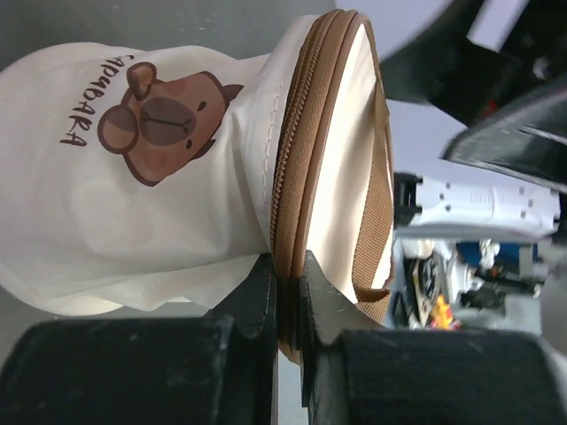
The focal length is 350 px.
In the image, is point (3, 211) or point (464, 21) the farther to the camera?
point (464, 21)

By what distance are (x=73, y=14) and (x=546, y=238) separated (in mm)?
642

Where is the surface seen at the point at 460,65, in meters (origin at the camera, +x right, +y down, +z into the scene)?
(0.125, -0.108, 0.249)

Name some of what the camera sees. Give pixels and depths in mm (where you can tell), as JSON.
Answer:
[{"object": "bear logo", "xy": [164, 125], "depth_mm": 146}, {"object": "brown zipper band", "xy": [297, 177]}]

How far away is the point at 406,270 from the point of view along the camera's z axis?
100.0 cm

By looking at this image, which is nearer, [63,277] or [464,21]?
[63,277]

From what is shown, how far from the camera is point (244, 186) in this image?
0.413ft

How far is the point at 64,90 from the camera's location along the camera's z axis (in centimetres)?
16.7

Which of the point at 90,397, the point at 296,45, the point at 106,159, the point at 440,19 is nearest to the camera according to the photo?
the point at 90,397

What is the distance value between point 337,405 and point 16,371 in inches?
1.22

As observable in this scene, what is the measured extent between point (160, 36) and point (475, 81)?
284 mm

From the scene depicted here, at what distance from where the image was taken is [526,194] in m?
0.506

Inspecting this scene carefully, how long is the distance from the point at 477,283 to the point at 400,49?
1.504 metres

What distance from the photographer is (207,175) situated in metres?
0.129

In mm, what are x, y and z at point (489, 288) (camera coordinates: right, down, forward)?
(854, 318, 1453)

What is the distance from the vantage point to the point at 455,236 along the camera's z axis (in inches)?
33.98

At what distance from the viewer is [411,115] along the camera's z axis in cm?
78.2

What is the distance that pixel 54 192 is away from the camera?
0.149 meters
